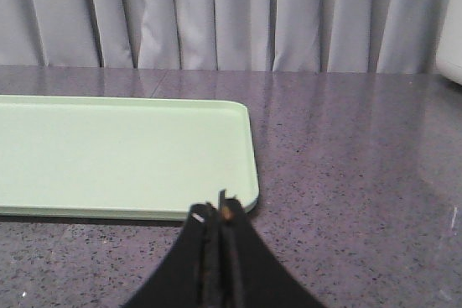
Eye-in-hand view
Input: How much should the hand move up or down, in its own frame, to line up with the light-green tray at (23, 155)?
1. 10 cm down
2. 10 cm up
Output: 1
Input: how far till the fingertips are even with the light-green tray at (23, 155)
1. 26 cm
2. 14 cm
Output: 1
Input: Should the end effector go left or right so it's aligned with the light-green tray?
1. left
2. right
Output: 1
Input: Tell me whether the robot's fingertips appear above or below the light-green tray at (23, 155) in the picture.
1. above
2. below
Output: 2
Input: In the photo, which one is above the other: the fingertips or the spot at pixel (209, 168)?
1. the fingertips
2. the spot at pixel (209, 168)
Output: 2
